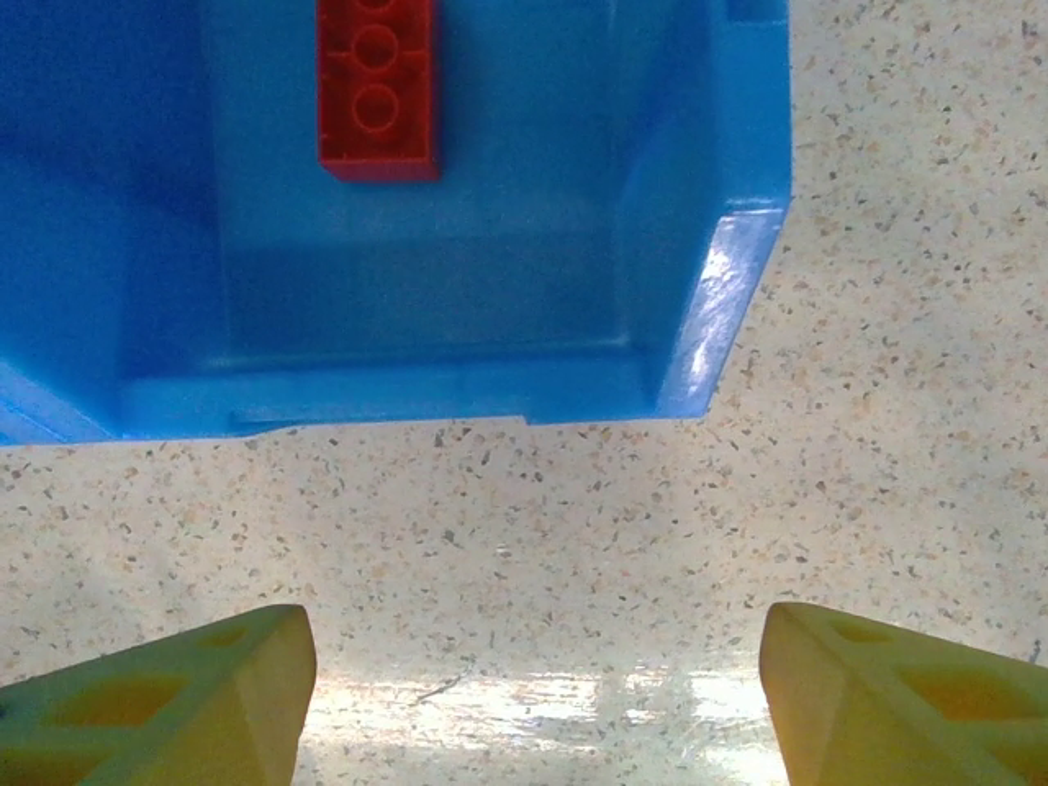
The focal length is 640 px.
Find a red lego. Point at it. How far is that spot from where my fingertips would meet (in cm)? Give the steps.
Where the fingertips would meet: pixel (535, 637), depth ≈ 9.3 cm
Red lego: pixel (377, 90), depth ≈ 17.7 cm
Forward = object depth − fingertip depth = 17.7 − 9.3 = 8.4 cm
Right of the fingertips ≈ -4.3 cm
Down from the fingertips ≈ -12.0 cm
Distance = √(forward² + right² + down²) = √(8.4² + (-4.3)² + (-12.0)²) = 15.3 cm
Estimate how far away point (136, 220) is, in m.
0.161
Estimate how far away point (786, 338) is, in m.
0.200
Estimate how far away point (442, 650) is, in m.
0.212
